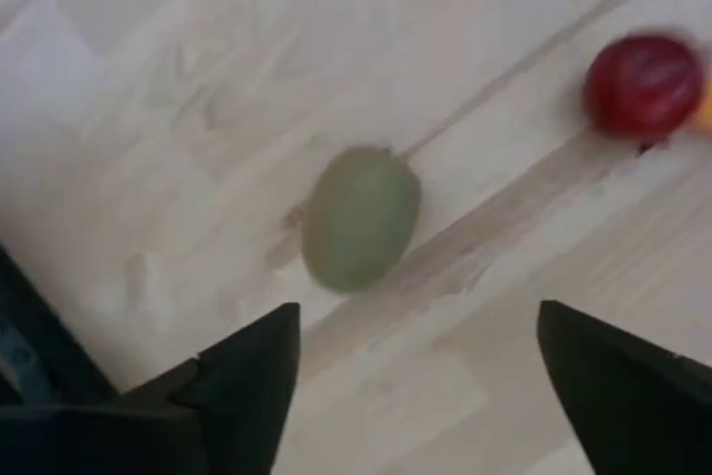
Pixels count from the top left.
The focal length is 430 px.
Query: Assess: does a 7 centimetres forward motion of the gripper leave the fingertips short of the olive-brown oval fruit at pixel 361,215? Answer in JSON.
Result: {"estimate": true}
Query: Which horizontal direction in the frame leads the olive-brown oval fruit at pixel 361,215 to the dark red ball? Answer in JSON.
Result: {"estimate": "right"}
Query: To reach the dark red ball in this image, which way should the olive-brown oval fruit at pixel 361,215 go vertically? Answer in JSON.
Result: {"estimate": "up"}
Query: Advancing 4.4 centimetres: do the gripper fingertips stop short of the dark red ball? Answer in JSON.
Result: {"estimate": true}
